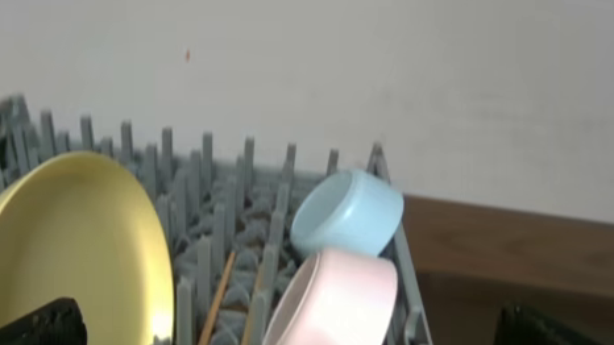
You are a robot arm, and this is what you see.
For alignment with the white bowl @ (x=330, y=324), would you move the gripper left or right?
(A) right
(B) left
A
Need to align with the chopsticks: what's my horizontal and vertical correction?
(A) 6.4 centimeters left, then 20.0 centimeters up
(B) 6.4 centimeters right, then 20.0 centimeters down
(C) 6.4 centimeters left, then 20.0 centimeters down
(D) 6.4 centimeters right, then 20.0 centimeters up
C
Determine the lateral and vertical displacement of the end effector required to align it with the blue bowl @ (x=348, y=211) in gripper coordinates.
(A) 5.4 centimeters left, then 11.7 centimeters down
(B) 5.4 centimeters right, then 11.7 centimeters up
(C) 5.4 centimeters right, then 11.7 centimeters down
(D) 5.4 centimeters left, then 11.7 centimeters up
C
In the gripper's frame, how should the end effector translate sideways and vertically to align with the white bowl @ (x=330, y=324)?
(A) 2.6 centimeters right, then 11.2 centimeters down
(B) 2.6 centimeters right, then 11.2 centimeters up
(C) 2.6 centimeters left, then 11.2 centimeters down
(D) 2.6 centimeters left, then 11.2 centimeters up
A
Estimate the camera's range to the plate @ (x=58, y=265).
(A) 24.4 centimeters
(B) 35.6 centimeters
A
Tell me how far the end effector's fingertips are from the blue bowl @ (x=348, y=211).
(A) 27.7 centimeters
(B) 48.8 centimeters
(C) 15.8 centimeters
A
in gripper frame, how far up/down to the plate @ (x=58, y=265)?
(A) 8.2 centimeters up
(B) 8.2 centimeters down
B
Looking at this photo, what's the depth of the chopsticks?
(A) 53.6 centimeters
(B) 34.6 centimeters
B
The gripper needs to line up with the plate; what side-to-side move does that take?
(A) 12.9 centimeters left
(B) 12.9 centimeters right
A
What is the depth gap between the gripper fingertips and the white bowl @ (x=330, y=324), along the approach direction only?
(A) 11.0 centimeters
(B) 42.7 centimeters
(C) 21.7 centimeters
A
